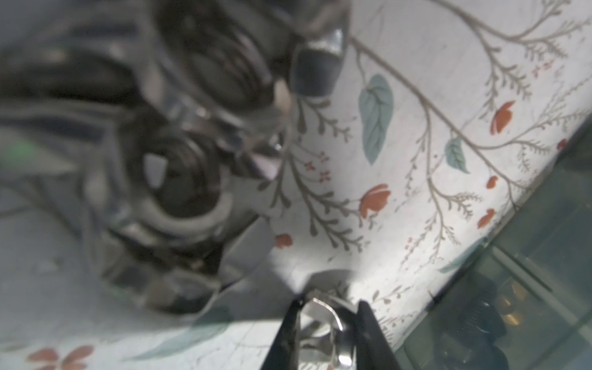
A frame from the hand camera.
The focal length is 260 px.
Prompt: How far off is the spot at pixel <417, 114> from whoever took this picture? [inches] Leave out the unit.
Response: 2.7

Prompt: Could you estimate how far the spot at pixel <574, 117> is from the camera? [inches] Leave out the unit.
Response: 3.9

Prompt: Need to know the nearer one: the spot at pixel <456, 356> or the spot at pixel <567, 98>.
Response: spot at pixel <567, 98>

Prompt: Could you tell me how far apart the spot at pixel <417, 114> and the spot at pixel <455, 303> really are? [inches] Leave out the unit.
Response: 4.5

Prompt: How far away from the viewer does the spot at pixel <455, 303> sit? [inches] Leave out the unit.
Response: 5.4

